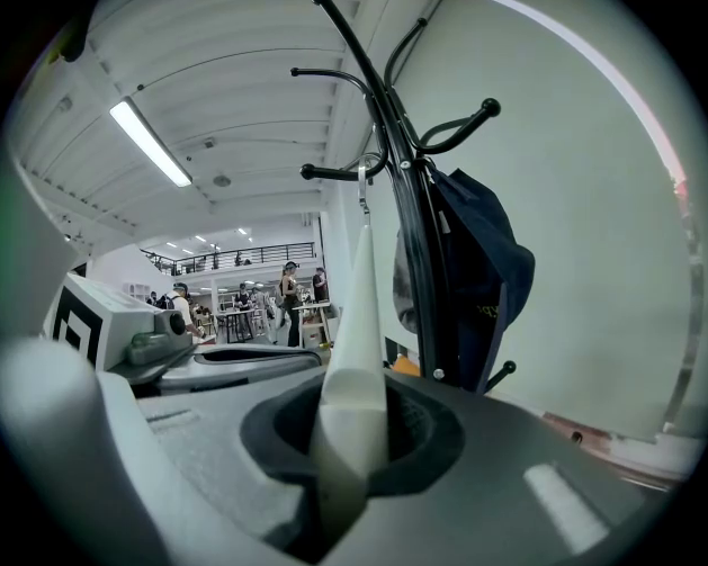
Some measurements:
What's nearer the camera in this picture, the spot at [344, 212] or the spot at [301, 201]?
The spot at [344, 212].
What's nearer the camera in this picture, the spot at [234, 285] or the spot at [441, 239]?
The spot at [441, 239].
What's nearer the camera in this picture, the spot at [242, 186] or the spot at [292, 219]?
The spot at [242, 186].
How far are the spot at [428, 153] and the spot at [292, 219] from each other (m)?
Approximately 4.20 m.
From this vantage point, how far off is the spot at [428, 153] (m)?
Approximately 0.17 m.
